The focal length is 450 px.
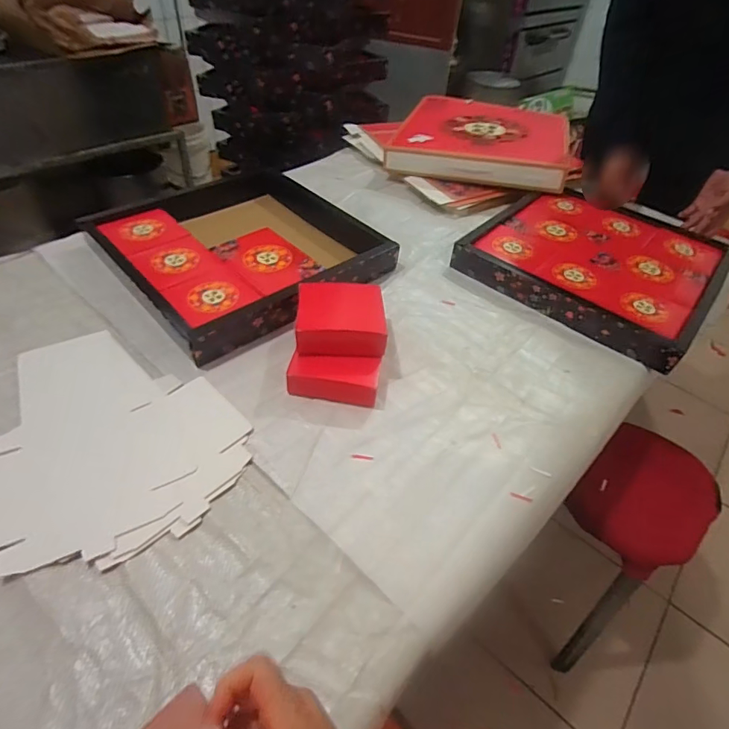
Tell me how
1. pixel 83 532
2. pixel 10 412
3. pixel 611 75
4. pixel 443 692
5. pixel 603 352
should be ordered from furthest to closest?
pixel 611 75
pixel 443 692
pixel 603 352
pixel 10 412
pixel 83 532

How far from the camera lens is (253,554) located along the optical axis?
0.494 meters

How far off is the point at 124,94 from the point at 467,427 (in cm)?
171.0

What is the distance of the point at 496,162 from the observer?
101.5cm

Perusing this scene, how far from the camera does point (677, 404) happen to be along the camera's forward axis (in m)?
1.487

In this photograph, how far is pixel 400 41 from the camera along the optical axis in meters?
2.159

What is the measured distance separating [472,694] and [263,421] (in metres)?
0.760

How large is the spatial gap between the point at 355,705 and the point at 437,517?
7.96 inches

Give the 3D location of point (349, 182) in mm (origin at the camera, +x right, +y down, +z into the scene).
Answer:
(-37, -457, 1122)

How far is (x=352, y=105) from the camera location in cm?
128.4

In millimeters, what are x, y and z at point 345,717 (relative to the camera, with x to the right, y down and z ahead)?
(-17, 313, 396)

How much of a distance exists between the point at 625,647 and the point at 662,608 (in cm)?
12.7

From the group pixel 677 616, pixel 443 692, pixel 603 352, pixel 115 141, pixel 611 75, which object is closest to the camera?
pixel 603 352

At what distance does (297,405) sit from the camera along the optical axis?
63.9cm

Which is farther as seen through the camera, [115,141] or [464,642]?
[115,141]

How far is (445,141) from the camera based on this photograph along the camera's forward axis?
1.079 meters

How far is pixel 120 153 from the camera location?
5.585ft

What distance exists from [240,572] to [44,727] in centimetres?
19.2

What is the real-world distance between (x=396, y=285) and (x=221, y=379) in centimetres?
36.6

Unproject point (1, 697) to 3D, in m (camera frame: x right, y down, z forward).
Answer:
(-0.324, 0.297, 0.398)

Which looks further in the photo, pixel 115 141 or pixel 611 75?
pixel 115 141

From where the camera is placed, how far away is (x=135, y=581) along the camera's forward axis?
1.530ft
